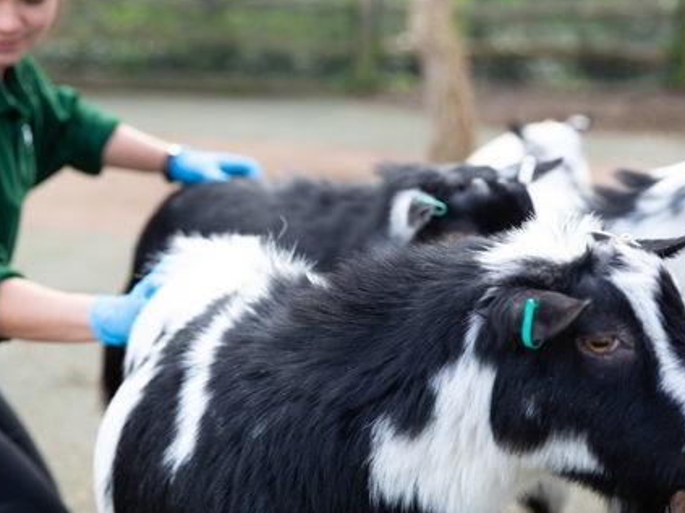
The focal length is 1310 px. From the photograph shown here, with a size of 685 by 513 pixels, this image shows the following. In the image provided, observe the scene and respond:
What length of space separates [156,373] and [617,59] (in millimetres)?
14236

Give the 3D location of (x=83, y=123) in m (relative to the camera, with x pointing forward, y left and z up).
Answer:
(4.30, 0.85, 0.44)

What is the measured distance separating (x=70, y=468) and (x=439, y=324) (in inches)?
104

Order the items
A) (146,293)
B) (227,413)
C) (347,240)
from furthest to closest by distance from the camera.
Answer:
1. (347,240)
2. (146,293)
3. (227,413)

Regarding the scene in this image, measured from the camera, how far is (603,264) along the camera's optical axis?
94.5 inches

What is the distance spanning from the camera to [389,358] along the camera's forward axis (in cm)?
251

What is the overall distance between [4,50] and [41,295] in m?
0.82

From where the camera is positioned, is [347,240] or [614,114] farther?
[614,114]

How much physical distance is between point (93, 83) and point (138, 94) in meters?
0.68

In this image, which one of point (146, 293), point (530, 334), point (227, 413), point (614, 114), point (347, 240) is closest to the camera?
point (530, 334)

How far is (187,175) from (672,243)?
2.16m

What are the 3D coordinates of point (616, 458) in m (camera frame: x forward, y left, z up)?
(2.41, -0.50, -0.37)

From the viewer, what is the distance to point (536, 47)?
16621mm

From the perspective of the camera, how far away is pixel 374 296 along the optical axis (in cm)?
260

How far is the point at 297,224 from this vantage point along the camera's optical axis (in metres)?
4.11

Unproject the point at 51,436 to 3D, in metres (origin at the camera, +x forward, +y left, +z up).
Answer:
(5.03, 1.13, -0.69)

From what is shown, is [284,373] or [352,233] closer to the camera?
[284,373]

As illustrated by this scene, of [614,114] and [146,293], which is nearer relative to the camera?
[146,293]

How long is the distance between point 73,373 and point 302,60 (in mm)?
11102

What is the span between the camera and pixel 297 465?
2.59m

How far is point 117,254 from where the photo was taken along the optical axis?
7.97 m

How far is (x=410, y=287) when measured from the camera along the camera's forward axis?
101 inches

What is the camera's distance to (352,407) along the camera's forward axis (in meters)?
2.55
